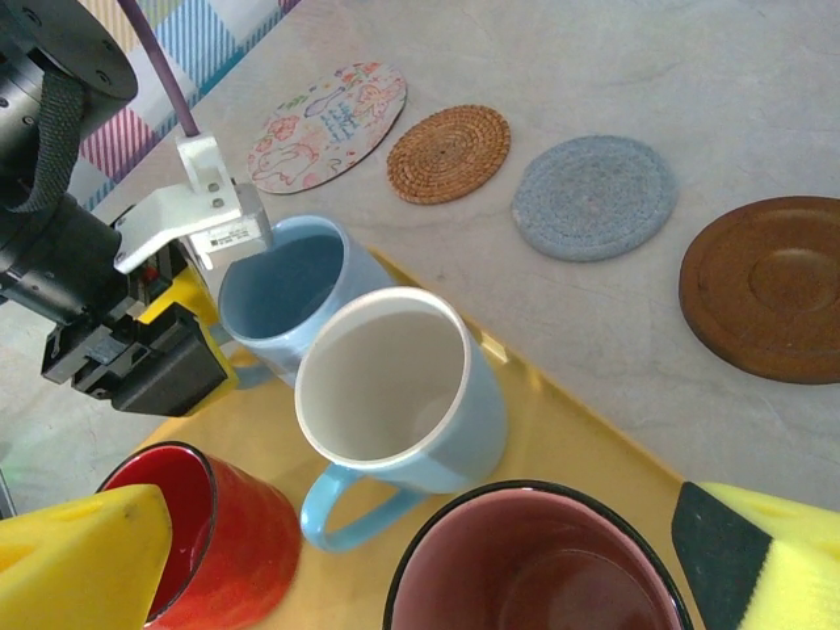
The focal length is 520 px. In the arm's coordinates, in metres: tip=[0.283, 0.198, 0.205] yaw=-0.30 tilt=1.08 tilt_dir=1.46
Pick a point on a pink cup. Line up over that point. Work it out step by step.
Pink cup: pixel (520, 554)
Going straight down, the gripper lands at: (558, 598)
Error right in the picture ≈ -0.013 m
Error up in the picture ≈ 0.017 m
Picture right, in the arm's axes = (cos(yaw), sin(yaw)) = (cos(-0.30), sin(-0.30)) = (0.955, -0.296)
Picture up, in the arm's axes = (-sin(yaw), cos(yaw)) = (0.296, 0.955)
Move = error right × picture right + error up × picture up = -0.013 × (0.955, -0.296) + 0.017 × (0.296, 0.955) = (-0.007, 0.020) m
New position = tip + move = (0.283, 0.198) + (-0.007, 0.020) = (0.276, 0.218) m
Length of the move = √((-0.007)² + 0.020²) = 0.021 m
Lined up already (within 0.02 m)? 0.021 ≥ 0.02, so no
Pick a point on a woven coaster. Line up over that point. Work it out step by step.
Woven coaster: pixel (453, 150)
Going straight down, the gripper lands at: (558, 598)
Error right in the picture ≈ -0.033 m
Error up in the picture ≈ 0.327 m
Picture right, in the arm's axes = (cos(yaw), sin(yaw)) = (cos(-0.30), sin(-0.30)) = (0.955, -0.296)
Picture up, in the arm's axes = (-sin(yaw), cos(yaw)) = (0.296, 0.955)
Move = error right × picture right + error up × picture up = -0.033 × (0.955, -0.296) + 0.327 × (0.296, 0.955) = (0.065, 0.322) m
New position = tip + move = (0.283, 0.198) + (0.065, 0.322) = (0.348, 0.520) m
Length of the move = √(0.065² + 0.322²) = 0.328 m
Lined up already (within 0.02 m)? 0.328 ≥ 0.02, so no
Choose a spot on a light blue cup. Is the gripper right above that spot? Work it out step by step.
Light blue cup: pixel (400, 403)
Going straight down, the gripper lands at: (558, 598)
Error right in the picture ≈ -0.071 m
Error up in the picture ≈ 0.101 m
Picture right, in the arm's axes = (cos(yaw), sin(yaw)) = (cos(-0.30), sin(-0.30)) = (0.955, -0.296)
Picture up, in the arm's axes = (-sin(yaw), cos(yaw)) = (0.296, 0.955)
Move = error right × picture right + error up × picture up = -0.071 × (0.955, -0.296) + 0.101 × (0.296, 0.955) = (-0.038, 0.117) m
New position = tip + move = (0.283, 0.198) + (-0.038, 0.117) = (0.245, 0.315) m
Length of the move = √((-0.038)² + 0.117²) = 0.123 m
Lined up (within 0.02 m)? 0.123 ≥ 0.02, so no
